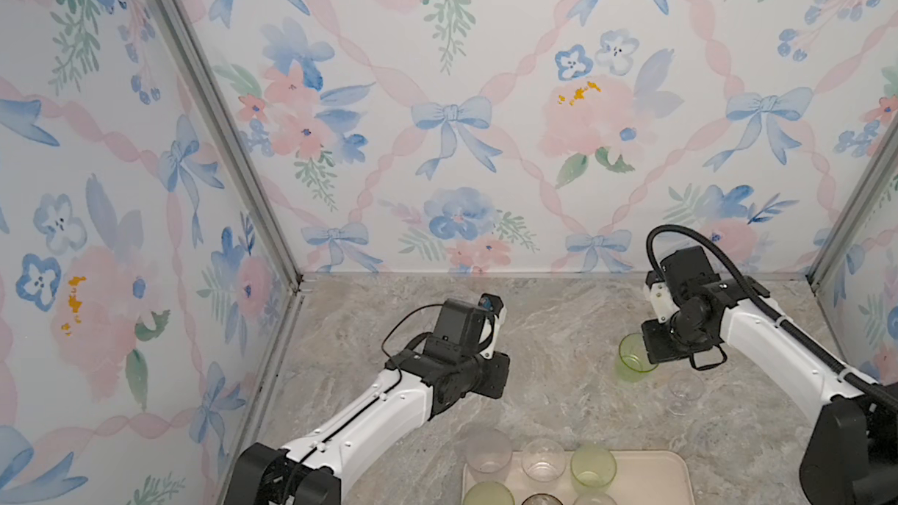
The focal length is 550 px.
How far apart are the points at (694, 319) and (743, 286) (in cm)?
7.4
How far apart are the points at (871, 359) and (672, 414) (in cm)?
44.8
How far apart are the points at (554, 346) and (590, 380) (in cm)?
10.8
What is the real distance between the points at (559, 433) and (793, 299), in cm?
63.2
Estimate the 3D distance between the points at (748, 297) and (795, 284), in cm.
68.3
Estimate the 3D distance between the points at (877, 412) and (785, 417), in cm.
49.1
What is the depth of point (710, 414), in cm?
102.9
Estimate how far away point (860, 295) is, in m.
1.136
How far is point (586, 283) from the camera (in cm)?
124.1
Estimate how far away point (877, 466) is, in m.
0.541
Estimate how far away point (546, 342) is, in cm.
113.2
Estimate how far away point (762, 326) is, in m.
0.634
